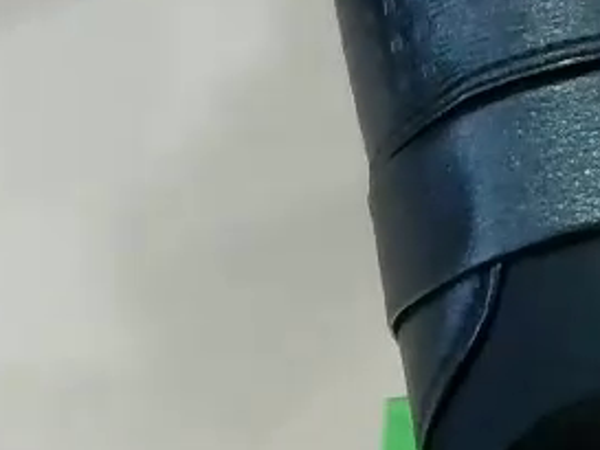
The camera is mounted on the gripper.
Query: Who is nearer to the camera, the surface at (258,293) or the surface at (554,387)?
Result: surface at (554,387)
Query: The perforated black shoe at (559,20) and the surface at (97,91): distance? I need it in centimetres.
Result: 23.5
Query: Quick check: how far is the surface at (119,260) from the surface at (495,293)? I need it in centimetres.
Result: 24.6
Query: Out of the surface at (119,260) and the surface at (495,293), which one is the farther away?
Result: surface at (119,260)
